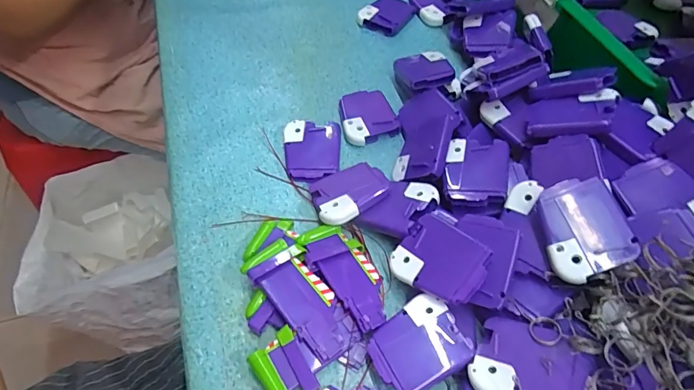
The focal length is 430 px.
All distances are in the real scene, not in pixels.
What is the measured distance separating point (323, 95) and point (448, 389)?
28.8 cm

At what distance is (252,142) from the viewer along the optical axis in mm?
400

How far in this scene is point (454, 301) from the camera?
279mm

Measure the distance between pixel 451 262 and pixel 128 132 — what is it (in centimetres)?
59.8

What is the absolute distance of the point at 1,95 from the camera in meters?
0.680

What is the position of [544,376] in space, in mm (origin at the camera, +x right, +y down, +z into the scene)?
(115, 106, 249)

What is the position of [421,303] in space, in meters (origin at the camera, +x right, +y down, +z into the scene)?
(0.051, 0.074, 0.292)

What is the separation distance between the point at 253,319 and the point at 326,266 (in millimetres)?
63

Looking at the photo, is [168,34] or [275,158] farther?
[168,34]

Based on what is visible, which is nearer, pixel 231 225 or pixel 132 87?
pixel 231 225

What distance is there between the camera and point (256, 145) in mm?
399

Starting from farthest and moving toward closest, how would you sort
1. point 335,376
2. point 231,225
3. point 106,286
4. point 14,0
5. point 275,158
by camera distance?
point 106,286 > point 14,0 > point 275,158 > point 231,225 > point 335,376

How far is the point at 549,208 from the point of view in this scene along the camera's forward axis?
0.284 meters

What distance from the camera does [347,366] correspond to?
0.291 meters

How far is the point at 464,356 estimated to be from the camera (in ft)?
0.884

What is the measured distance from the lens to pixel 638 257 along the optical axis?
262 millimetres

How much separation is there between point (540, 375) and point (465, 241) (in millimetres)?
91

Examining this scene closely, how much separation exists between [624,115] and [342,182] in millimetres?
228

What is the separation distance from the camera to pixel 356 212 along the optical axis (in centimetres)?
33.2

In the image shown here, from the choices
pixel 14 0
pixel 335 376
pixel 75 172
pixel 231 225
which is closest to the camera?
pixel 335 376

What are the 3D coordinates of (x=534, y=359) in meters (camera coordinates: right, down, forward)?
(0.113, 0.099, 0.258)

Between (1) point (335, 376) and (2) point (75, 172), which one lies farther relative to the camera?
(2) point (75, 172)

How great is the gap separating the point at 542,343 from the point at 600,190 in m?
0.107
